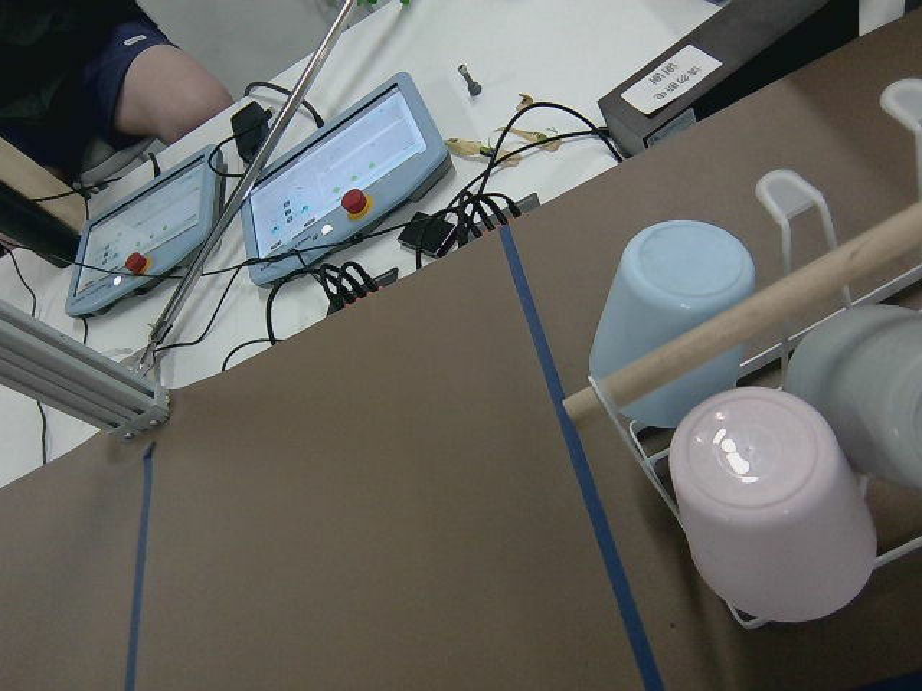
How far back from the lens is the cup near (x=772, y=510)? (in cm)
22.2 cm from the camera.
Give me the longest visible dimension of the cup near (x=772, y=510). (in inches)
I'd say 3.9 in.
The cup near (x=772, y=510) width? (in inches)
Close to 2.5 in.
